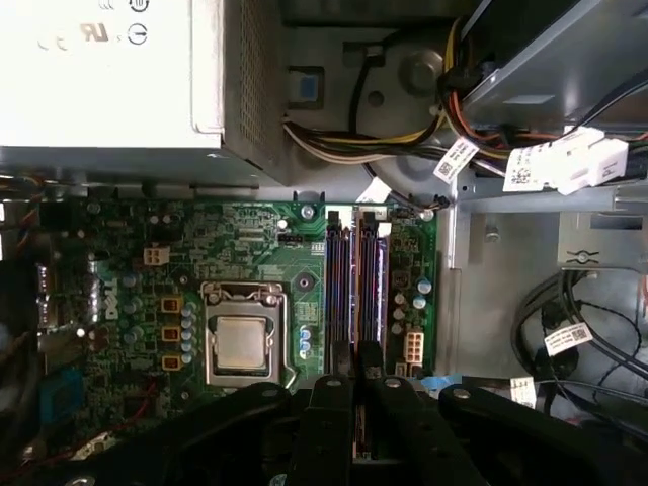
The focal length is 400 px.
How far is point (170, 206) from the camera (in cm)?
24.5
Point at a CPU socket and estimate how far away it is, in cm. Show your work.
Location: (246, 313)
Edges: (205, 336), (288, 331)
Size in pixels = √((288 − 205)² + (336 − 331)²) = 83 px
True size ≈ 5.1 cm
Distance from the camera = focal length × true size / size in pixels = 400 × 5.1 / 83 = 24.6 cm
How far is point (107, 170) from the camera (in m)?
0.17
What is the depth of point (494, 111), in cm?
20.2
